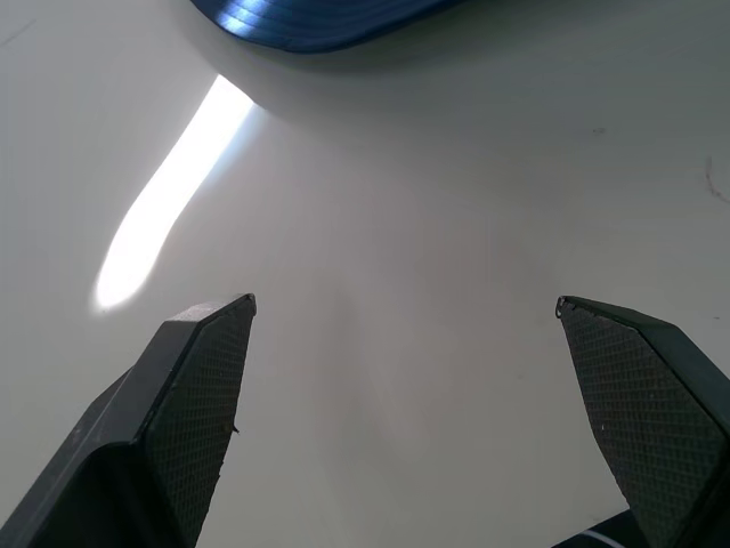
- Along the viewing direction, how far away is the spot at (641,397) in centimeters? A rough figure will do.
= 7
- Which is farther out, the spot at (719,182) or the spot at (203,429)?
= spot at (719,182)
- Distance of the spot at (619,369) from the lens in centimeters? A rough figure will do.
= 8
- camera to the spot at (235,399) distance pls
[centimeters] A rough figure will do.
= 9
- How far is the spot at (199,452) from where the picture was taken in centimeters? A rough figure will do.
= 7
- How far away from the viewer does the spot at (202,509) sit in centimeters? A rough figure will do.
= 7
